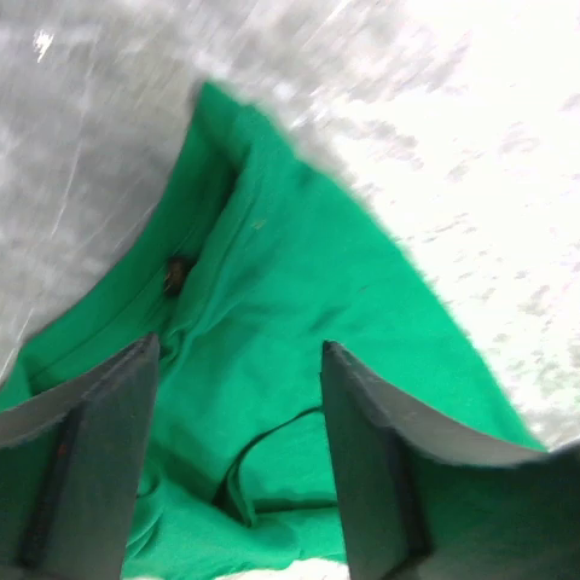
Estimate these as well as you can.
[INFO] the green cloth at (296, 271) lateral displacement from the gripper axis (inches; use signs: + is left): -1
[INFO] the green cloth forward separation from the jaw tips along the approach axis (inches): 3
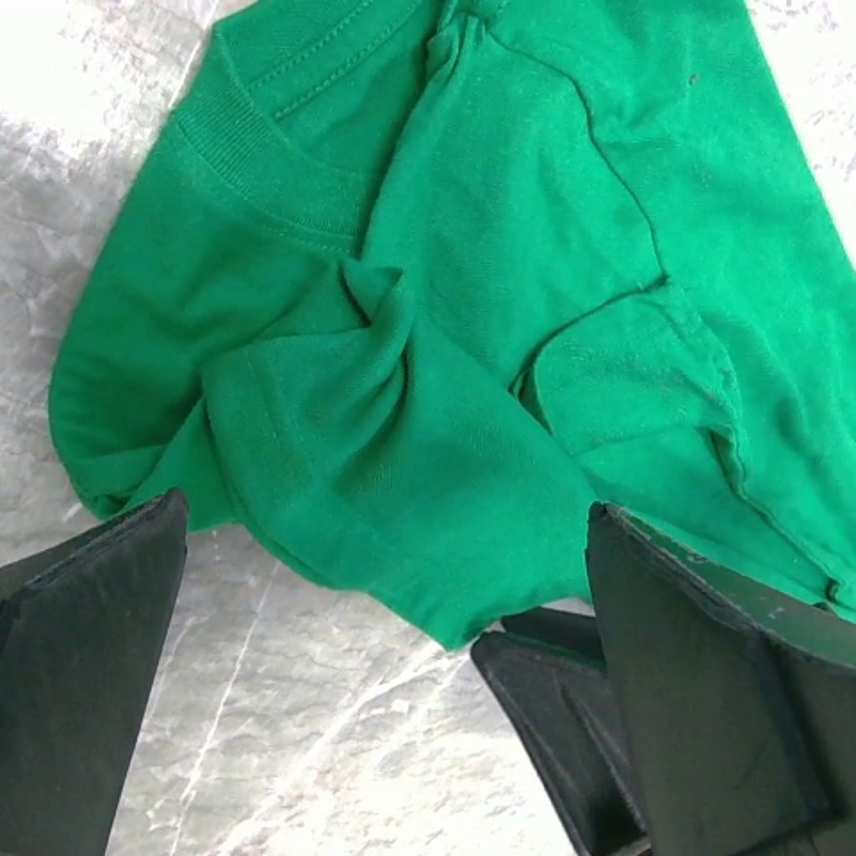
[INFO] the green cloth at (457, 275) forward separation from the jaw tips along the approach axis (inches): 4
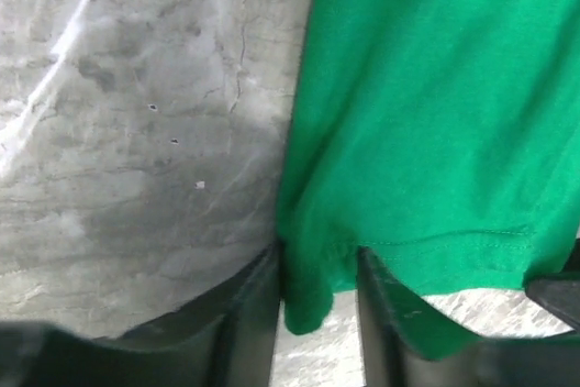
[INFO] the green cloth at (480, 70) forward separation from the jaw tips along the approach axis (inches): 2
